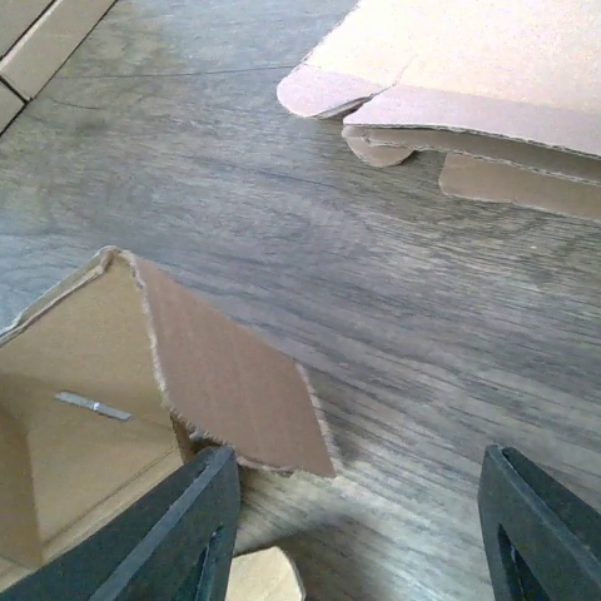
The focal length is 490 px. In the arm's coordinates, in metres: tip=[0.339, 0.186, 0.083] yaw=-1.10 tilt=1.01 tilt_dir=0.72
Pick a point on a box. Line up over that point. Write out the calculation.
Box: pixel (68, 401)
Spot straight below the gripper: (442, 516)
Offset right in the image ≈ -0.104 m
Offset up in the image ≈ 0.032 m
Image right, in the arm's axes = (cos(yaw), sin(yaw)) = (cos(-1.10), sin(-1.10)) = (0.454, -0.891)
Image up, in the arm's axes = (-sin(yaw), cos(yaw)) = (0.891, 0.454)
Move = offset right × image right + offset up × image up = -0.104 × (0.454, -0.891) + 0.032 × (0.891, 0.454) = (-0.019, 0.107) m
New position = tip + move = (0.339, 0.186) + (-0.019, 0.107) = (0.320, 0.293) m
Length of the move = √((-0.019)² + 0.107²) = 0.109 m
Lined up already (within 0.02 m)? 0.109 ≥ 0.02, so no
